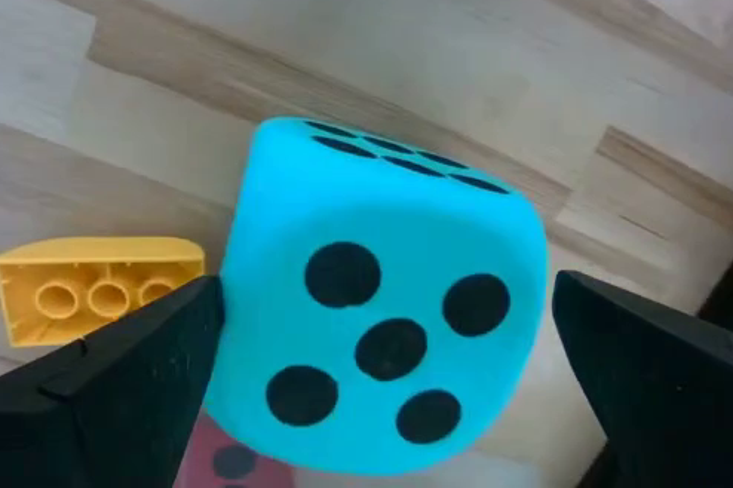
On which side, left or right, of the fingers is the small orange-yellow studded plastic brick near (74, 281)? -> left
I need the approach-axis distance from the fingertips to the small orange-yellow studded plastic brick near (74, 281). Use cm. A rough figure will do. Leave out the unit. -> 4
